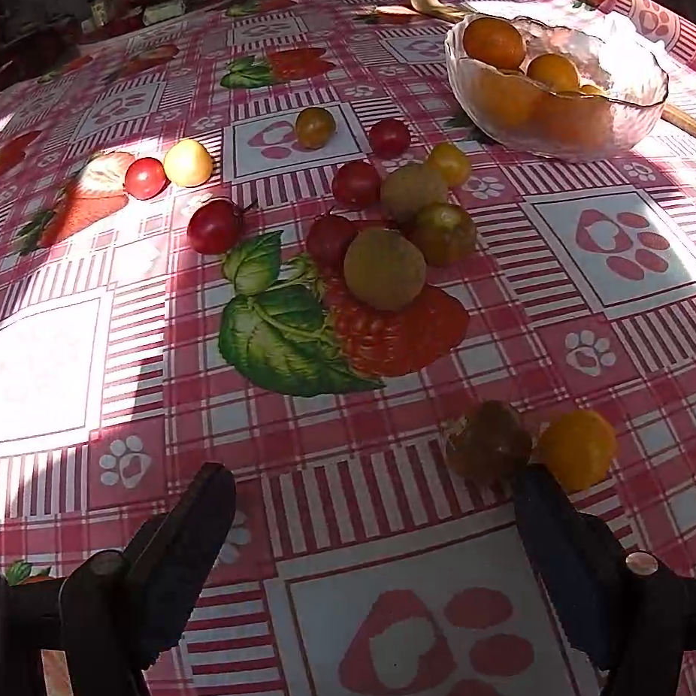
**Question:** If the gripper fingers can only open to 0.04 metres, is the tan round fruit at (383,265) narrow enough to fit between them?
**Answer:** Yes

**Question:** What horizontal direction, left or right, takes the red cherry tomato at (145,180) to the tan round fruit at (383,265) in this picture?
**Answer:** right

